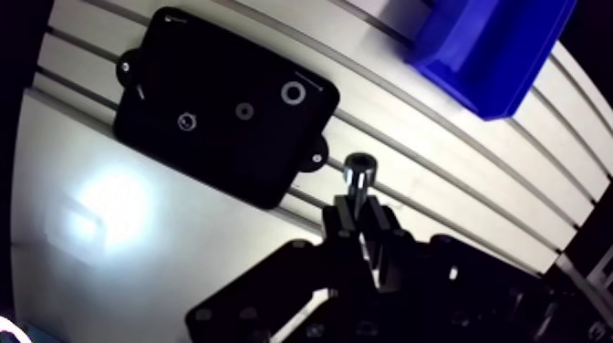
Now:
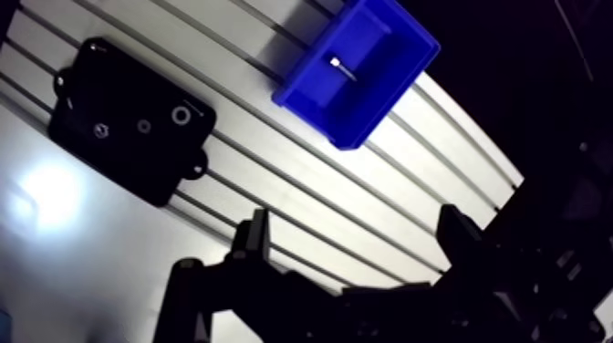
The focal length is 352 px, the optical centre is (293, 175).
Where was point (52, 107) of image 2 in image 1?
[117, 101]
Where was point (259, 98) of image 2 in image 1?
[385, 64]
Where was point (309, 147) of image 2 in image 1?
[441, 120]
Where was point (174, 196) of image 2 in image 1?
[286, 195]
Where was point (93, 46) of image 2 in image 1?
[167, 18]
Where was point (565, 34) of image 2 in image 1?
out of view
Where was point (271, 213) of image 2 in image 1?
[400, 204]
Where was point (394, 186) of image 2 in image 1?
[525, 160]
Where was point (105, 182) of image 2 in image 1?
[194, 187]
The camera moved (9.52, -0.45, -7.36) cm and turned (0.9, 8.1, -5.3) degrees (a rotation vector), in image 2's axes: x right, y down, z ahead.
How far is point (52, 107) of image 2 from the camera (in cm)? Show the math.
In image 1: (117, 101)
Lens distortion: too large to triangulate
Estimated depth ≈ 38.9 cm
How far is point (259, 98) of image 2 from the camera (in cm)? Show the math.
In image 1: (385, 64)
Lens distortion: too large to triangulate
Estimated depth ≈ 41.9 cm
